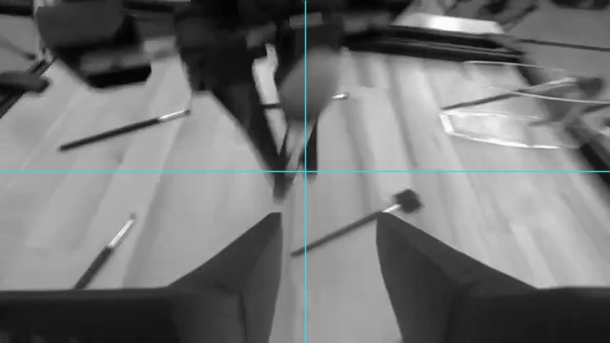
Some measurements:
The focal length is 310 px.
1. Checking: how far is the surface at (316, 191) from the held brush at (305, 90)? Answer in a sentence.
As the crow flies, the surface at (316, 191) to the held brush at (305, 90) is 18.8 cm.
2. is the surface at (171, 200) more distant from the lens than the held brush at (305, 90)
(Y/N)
Y
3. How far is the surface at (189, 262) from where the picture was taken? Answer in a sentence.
Seen from the camera, the surface at (189, 262) lies at a depth of 26.8 cm.
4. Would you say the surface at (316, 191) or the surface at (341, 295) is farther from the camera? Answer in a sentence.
Of the surface at (316, 191) and the surface at (341, 295), the more remote from the camera is the surface at (316, 191).
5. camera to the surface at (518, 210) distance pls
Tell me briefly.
The surface at (518, 210) is at a depth of 34.4 cm.
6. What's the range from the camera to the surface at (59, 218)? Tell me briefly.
The surface at (59, 218) sits 28.0 cm from the camera.
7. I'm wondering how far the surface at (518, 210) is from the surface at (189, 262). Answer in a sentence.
The distance from the surface at (189, 262) to the surface at (518, 210) is 35.1 cm.
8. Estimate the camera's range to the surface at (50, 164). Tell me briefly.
The surface at (50, 164) sits 31.5 cm from the camera.
